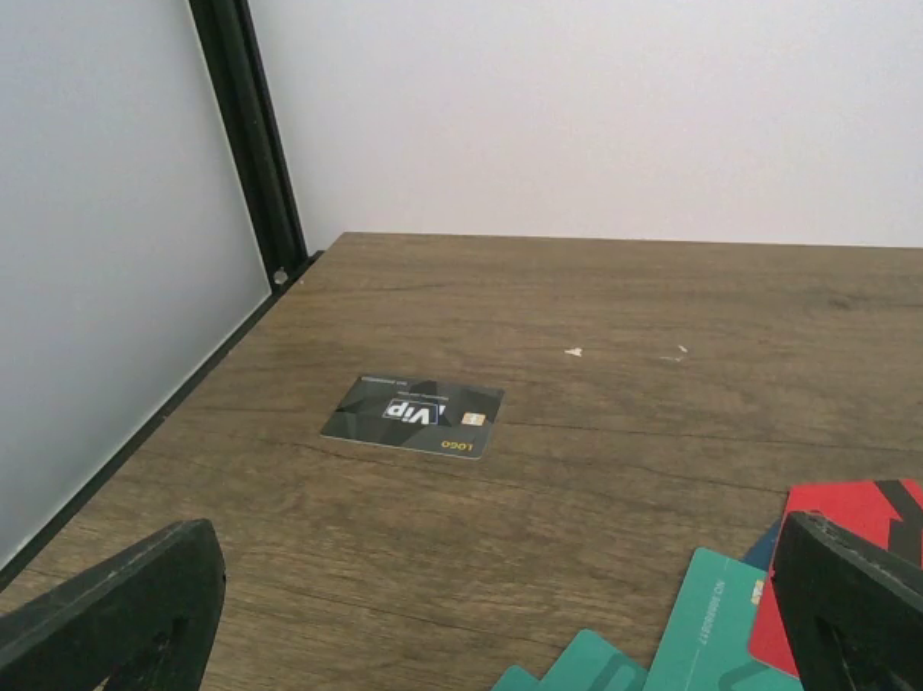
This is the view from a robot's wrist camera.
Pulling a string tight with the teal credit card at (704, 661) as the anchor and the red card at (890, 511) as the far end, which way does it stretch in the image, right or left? right
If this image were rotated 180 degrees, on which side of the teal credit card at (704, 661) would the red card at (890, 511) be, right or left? left
